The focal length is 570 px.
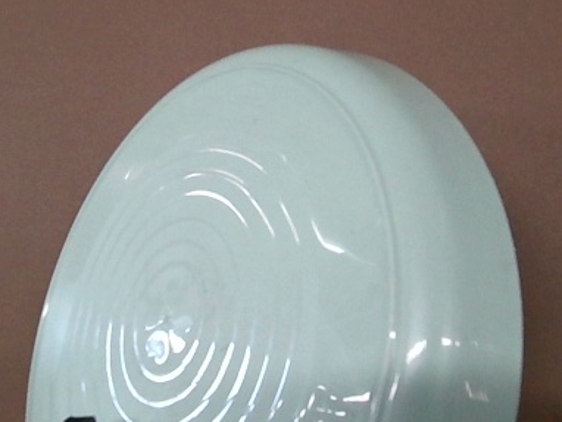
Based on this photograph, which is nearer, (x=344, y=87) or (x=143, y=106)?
(x=344, y=87)

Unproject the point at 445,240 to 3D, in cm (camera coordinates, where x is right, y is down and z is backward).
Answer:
(3.1, 0.5, -10.6)

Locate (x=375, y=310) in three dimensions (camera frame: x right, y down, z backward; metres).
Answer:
(0.018, 0.019, -0.106)

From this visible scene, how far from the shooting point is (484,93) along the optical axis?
20.8cm

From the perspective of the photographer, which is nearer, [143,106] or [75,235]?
[75,235]

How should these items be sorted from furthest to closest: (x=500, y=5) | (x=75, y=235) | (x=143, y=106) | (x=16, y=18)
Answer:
(x=16, y=18) → (x=143, y=106) → (x=500, y=5) → (x=75, y=235)

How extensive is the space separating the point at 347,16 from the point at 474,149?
124mm

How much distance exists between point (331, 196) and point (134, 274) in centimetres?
6.8

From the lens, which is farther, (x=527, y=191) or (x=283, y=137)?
(x=527, y=191)

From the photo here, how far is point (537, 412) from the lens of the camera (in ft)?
0.618

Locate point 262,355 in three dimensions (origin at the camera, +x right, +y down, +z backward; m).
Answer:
(-0.004, 0.031, -0.123)

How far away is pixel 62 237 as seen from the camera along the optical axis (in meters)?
0.244

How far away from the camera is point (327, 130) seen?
0.127 meters

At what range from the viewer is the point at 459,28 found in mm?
214

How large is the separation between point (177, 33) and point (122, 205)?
0.336ft

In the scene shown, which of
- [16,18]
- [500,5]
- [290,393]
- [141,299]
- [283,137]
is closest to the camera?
[290,393]

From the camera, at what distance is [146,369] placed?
0.147 metres

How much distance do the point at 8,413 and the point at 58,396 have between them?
0.282 feet

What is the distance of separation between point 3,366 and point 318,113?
189mm

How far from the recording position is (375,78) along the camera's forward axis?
12.9cm

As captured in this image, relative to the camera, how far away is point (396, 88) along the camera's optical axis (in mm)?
126

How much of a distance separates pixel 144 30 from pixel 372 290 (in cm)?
18.4

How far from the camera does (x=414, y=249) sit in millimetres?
106
